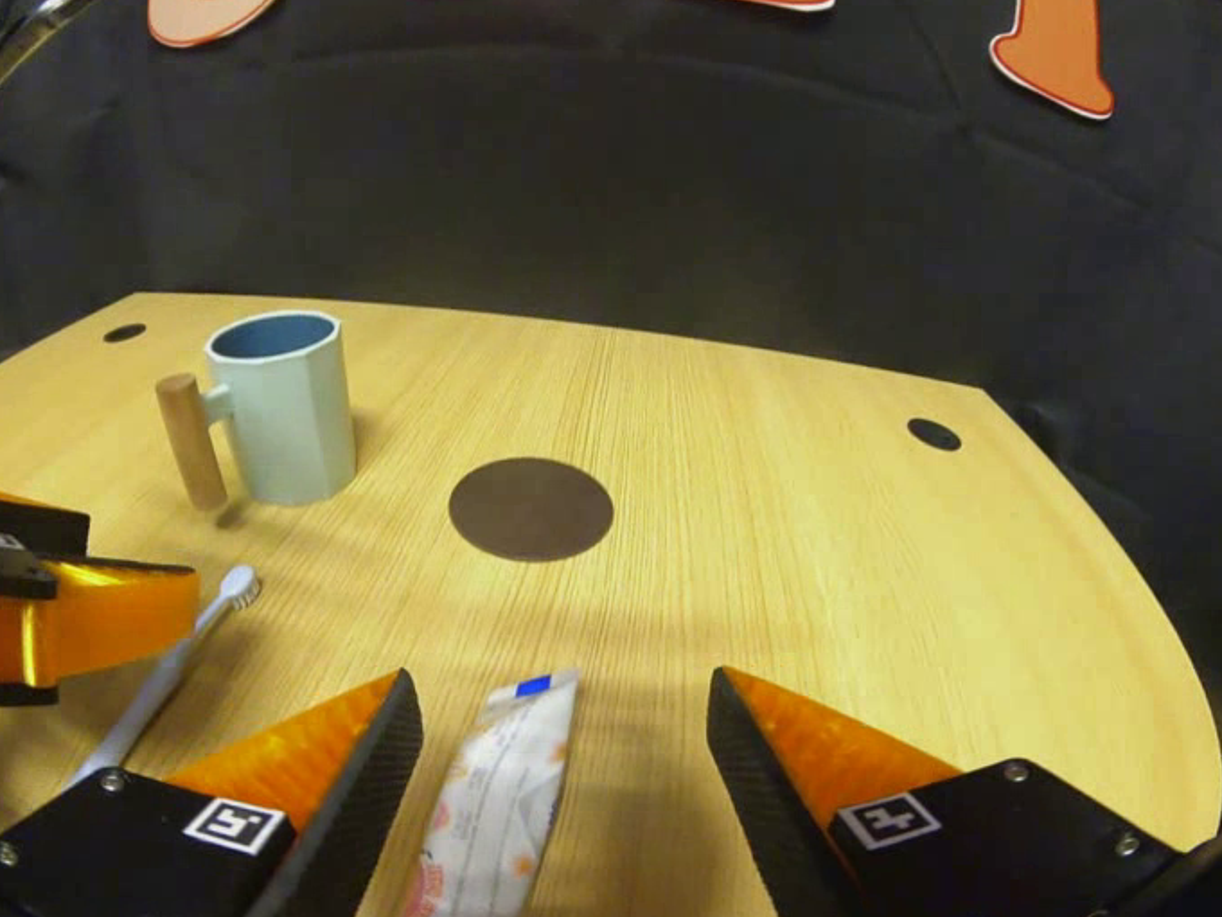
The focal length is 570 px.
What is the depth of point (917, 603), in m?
0.249
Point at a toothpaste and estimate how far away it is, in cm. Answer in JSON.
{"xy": [478, 836], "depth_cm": 13.0}
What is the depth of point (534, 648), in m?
0.225
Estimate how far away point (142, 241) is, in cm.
47.4
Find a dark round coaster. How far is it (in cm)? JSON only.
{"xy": [529, 507], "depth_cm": 30.1}
